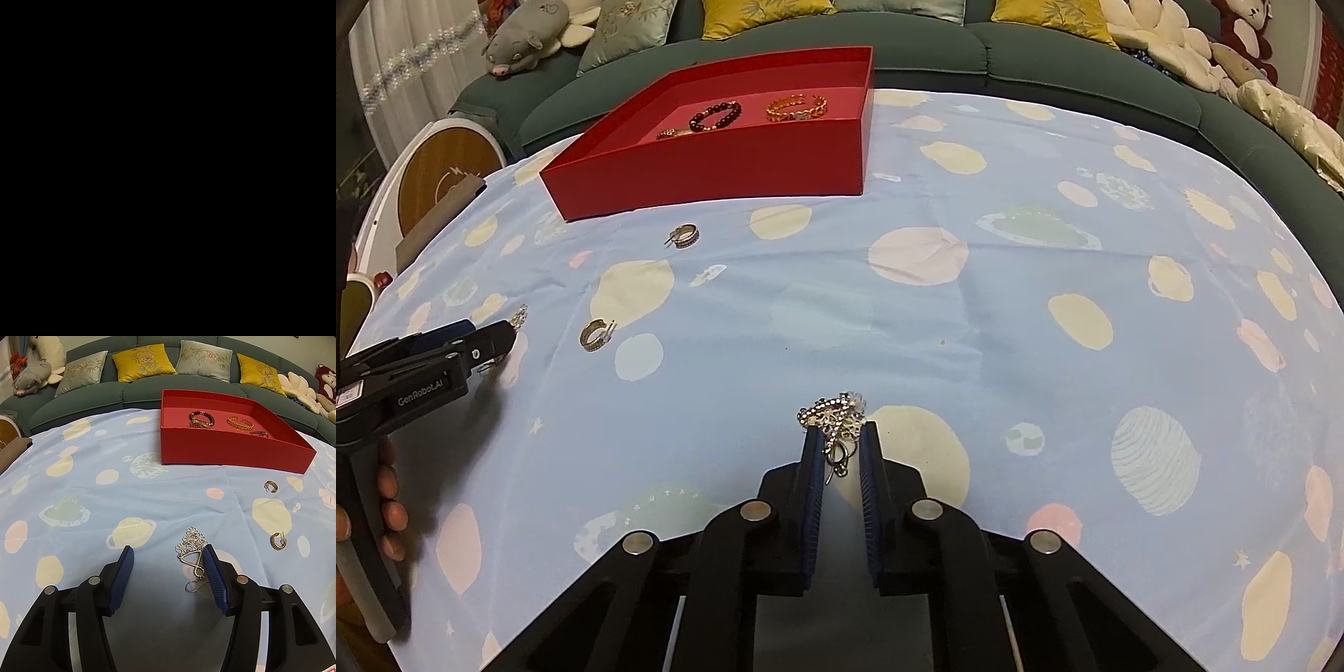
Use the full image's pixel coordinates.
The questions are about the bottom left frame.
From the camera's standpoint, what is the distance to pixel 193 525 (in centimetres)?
14.0

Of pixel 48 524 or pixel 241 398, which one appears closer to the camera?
pixel 48 524

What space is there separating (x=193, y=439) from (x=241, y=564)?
13.5cm

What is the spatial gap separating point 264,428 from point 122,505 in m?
0.353

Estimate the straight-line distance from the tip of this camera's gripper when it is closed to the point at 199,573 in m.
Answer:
0.032

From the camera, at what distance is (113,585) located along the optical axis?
75mm

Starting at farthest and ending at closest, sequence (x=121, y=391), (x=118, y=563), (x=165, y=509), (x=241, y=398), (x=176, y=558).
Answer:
(x=121, y=391) → (x=241, y=398) → (x=165, y=509) → (x=176, y=558) → (x=118, y=563)

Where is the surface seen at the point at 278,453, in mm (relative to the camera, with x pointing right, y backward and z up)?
(147, -171, 69)

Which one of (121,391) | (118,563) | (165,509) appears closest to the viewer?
(118,563)

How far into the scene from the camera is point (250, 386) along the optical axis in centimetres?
79.2

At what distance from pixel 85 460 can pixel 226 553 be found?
8.50 inches

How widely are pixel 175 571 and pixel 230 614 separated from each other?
5.9 centimetres

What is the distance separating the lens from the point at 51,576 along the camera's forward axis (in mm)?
103

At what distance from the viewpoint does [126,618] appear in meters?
0.090

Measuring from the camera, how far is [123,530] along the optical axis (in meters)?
0.137

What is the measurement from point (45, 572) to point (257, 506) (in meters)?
0.222

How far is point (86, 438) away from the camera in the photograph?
25.5 centimetres

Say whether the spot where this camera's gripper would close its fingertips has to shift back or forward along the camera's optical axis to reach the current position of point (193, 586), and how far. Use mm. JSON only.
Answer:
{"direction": "back", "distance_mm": 23}

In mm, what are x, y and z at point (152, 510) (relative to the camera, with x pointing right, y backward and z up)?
(-14, -151, -6)

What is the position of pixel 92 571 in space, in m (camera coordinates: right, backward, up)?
(-0.061, -0.111, -0.054)

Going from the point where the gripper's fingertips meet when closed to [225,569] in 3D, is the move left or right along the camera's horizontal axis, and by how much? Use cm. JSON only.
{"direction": "right", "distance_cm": 3.4}

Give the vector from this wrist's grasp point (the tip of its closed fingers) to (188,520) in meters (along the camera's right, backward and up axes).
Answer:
(0.017, -0.014, 0.025)

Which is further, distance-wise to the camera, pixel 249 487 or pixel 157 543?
pixel 249 487

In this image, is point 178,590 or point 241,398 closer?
point 178,590

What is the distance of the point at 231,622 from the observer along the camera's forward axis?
86 mm

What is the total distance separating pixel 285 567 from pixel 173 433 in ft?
0.569

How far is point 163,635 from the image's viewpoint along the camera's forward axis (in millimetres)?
82
